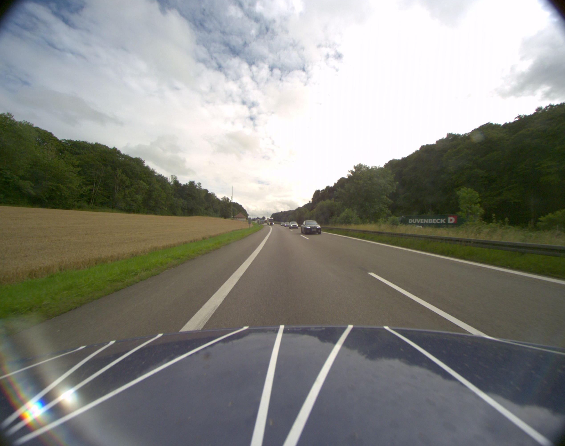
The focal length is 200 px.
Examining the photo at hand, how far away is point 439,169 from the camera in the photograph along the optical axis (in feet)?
229

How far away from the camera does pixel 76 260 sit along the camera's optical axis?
10.5 m

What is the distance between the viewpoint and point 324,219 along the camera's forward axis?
43528mm

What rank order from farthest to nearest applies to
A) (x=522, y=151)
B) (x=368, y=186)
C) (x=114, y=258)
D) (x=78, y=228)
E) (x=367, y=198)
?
(x=522, y=151) → (x=367, y=198) → (x=368, y=186) → (x=78, y=228) → (x=114, y=258)

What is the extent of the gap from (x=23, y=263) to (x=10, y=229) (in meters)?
14.3

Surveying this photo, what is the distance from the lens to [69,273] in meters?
9.18

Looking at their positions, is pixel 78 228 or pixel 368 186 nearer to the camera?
pixel 78 228

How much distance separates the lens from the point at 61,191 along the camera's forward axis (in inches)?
2099

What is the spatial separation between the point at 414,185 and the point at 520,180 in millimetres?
31002

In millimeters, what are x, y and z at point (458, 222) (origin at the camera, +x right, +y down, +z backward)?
(32225, -71, -37181)

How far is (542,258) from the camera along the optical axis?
5686mm

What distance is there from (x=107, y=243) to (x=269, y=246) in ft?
43.5

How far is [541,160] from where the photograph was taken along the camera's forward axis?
4583 cm

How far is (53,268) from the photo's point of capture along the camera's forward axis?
901 cm

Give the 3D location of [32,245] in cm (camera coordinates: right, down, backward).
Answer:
(-1649, 146, -1337)

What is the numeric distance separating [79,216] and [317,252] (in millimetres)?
49135

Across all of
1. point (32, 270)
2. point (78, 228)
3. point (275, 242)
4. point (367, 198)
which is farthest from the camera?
point (367, 198)

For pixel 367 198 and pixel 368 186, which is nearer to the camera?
pixel 368 186

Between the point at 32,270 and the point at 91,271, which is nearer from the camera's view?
the point at 32,270

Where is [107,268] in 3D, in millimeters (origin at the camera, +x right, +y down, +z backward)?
(-8821, 2317, -10218)

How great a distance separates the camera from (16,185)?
150ft

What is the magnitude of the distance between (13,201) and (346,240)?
73.3 metres

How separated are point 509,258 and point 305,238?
14.4 metres
